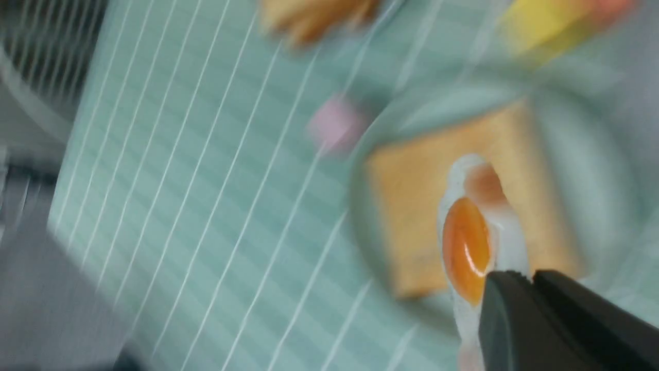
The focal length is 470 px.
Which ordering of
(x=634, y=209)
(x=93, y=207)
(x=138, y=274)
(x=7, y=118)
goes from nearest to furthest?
(x=634, y=209) < (x=138, y=274) < (x=93, y=207) < (x=7, y=118)

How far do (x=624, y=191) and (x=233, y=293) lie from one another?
13.79 inches

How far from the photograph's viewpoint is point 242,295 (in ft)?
1.516

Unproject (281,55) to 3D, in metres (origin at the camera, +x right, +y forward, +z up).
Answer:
(-0.055, 0.447, 0.132)

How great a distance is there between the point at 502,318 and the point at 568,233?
212 millimetres

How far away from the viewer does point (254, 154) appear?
1.519 feet

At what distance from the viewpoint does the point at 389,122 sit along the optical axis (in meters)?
0.347

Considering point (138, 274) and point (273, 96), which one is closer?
point (273, 96)

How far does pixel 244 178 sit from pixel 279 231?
73 mm

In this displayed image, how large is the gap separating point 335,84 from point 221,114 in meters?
0.153

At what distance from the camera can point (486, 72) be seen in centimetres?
31.3

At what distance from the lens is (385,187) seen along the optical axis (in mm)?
343

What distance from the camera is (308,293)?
1.347 feet

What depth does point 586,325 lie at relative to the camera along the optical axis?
0.088 metres

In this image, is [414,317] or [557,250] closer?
[557,250]

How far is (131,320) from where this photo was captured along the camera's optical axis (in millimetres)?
580

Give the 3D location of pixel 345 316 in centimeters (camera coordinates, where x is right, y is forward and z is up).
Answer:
(0.5, 38.5, -10.1)

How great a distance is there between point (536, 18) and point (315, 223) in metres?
0.230

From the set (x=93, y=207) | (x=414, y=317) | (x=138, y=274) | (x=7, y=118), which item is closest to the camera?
(x=414, y=317)

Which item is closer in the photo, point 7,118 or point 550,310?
point 550,310

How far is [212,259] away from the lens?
0.492 meters

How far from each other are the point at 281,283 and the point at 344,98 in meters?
0.177

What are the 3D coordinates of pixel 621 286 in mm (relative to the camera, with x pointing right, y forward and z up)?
(162, 269, -53)
